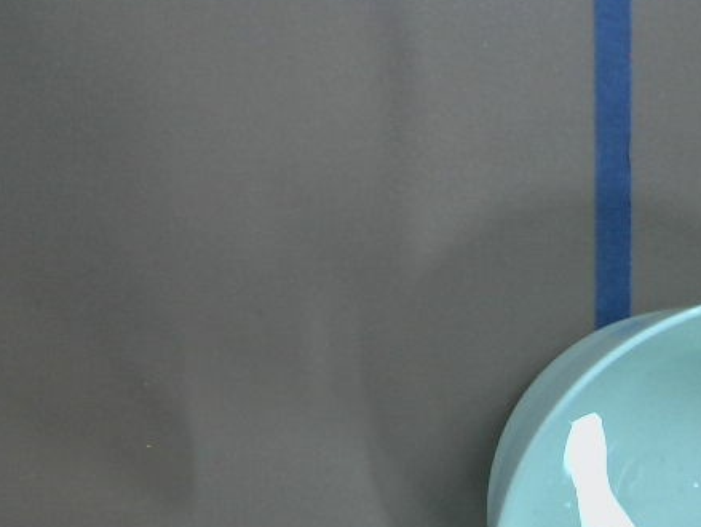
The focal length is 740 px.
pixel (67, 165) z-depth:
0.18 meters
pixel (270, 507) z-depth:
0.20 meters
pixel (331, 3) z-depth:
0.18 meters
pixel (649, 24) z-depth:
0.19 meters
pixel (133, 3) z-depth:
0.18 meters
